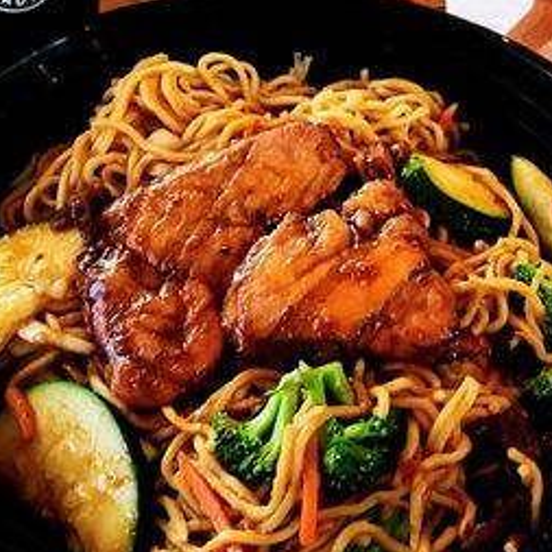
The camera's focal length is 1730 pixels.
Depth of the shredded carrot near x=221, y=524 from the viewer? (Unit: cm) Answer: 46.9 centimetres from the camera.
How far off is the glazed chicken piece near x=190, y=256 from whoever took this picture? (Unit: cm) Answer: Roughly 51.4 centimetres.
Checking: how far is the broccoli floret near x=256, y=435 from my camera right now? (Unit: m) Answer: About 0.479 metres from the camera.
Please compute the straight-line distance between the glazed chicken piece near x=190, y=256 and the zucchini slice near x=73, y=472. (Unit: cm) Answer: It's about 7.5 centimetres.
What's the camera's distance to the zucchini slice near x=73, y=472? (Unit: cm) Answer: I'd say 47.5 centimetres.
